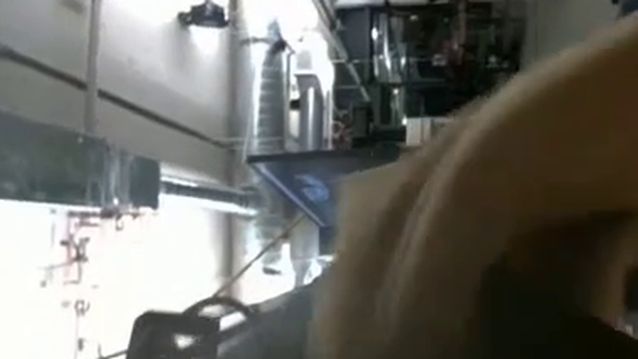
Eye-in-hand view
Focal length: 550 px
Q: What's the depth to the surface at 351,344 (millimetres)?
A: 85 millimetres
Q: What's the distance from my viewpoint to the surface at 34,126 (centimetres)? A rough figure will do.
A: 230 centimetres
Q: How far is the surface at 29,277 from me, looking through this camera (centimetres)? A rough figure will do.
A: 279 centimetres
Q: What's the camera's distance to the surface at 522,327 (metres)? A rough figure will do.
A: 0.08 metres
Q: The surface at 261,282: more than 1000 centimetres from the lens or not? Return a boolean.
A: false
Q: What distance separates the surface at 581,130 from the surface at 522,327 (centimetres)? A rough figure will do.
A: 3 centimetres
